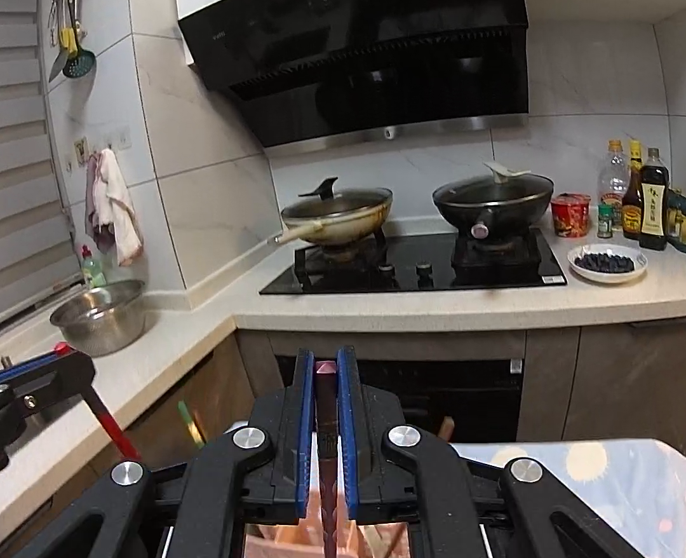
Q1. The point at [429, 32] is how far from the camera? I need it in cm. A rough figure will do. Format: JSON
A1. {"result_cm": 78}

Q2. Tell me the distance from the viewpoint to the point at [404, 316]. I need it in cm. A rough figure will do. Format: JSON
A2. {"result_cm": 80}

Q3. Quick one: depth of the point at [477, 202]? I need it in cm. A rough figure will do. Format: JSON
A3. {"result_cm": 85}

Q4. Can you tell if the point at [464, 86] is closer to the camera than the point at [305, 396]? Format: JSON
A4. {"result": false}

